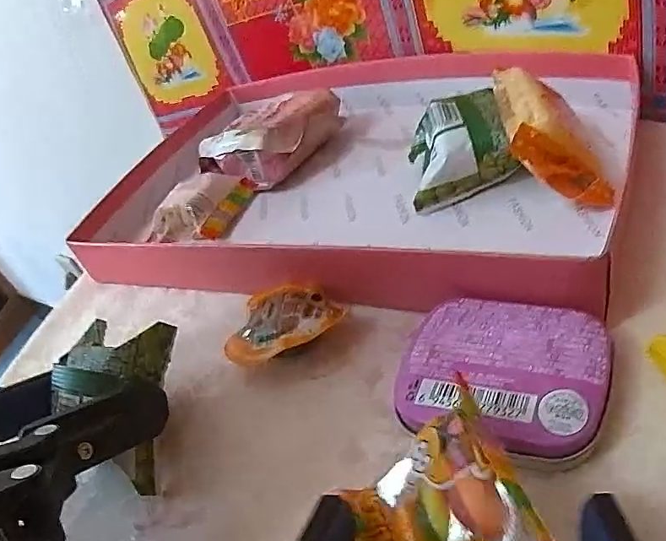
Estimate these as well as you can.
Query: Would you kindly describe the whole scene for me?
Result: A shallow pink box lid with a white interior sits on a pale surface, holding several small wrapped packets. In front of it are an orange-edged packet, a purple tin with a barcode and a shiny colourful wrapper, while a black gripper holds a green packet at the left. Behind the box is a bright red and yellow patterned backdrop with flowers.
Query: camera to pixel (533, 297) distance pls
Measure in centimeters.
Result: 14.5 cm
Query: What's the range from the camera to the purple tin at (503, 363) in centimeters?
Result: 13.0 cm
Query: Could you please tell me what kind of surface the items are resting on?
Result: A pale, cream-coloured tabletop.
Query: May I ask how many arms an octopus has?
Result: An octopus has eight arms.
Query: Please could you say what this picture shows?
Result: It shows small wrapped packets in and around a pink box lid on a table, along with a purple tin and parts of black grippers.
